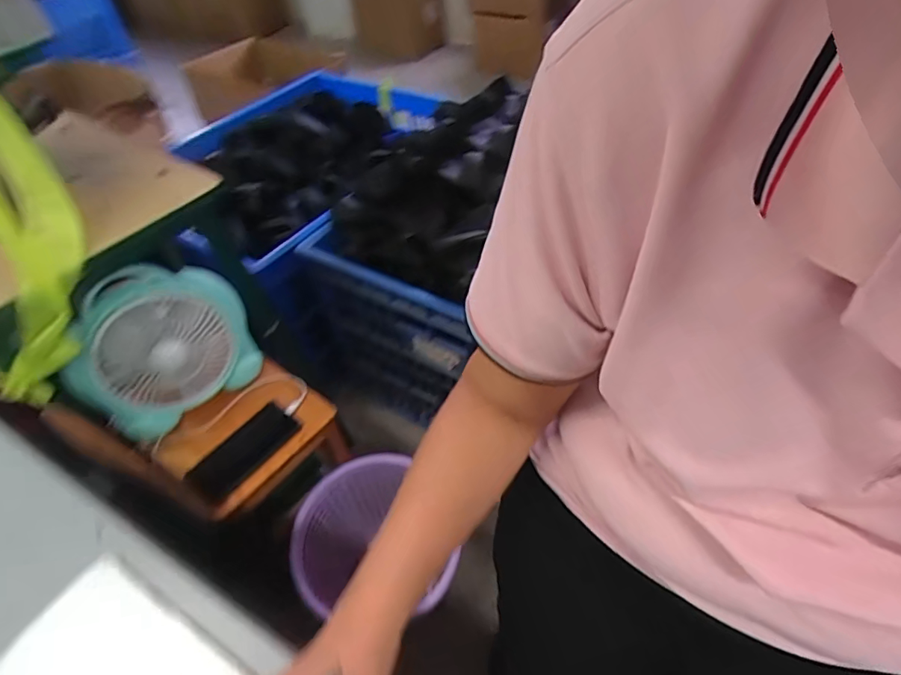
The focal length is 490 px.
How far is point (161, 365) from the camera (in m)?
0.693
